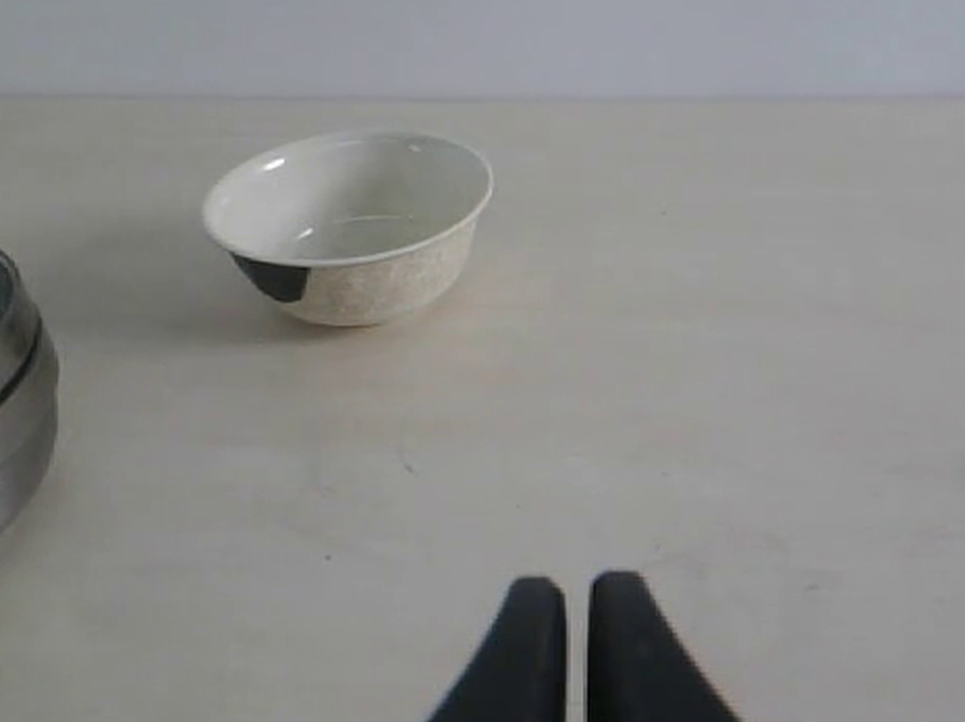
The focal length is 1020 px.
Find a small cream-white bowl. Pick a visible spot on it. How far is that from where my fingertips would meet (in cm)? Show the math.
Where the fingertips would meet: pixel (575, 647), depth ≈ 12.0 cm
Small cream-white bowl: pixel (349, 229), depth ≈ 50.2 cm
Ahead = object depth - fingertip depth = 50.2 - 12.0 = 38.2 cm
Right of the fingertips ≈ -11.3 cm
Down from the fingertips ≈ -10.4 cm
Distance = √(ahead² + right² + down²) = √(38.2² + (-11.3)² + (-10.4)²) = 41.2 cm
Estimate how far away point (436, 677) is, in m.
0.313
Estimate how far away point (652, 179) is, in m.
0.569
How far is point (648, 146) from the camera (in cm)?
60.3
